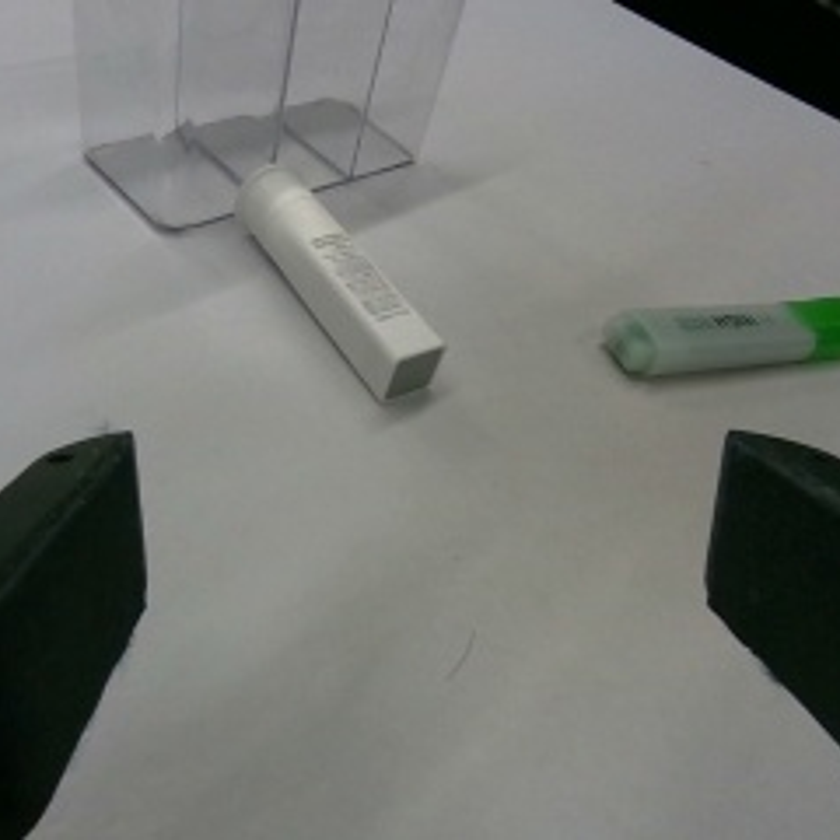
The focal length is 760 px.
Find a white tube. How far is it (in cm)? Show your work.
Location: (337, 278)
Edge pixels: (309, 306), (365, 258)
Size in the image = √((365 - 309)² + (306 - 258)²) = 74 px
True size ≈ 2.2 cm
Depth = focal length · true size / size in the image = 760 · 2.2 / 74 = 22.6 cm
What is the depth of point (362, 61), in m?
0.260
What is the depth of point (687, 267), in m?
0.316
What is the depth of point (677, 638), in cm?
19.2
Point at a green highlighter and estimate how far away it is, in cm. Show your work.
Location: (747, 334)
Edge pixels: (743, 306), (747, 369)
Size in the image = √((747 - 743)² + (369 - 306)²) = 63 px
True size ≈ 2.3 cm
Depth = focal length · true size / size in the image = 760 · 2.3 / 63 = 27.7 cm
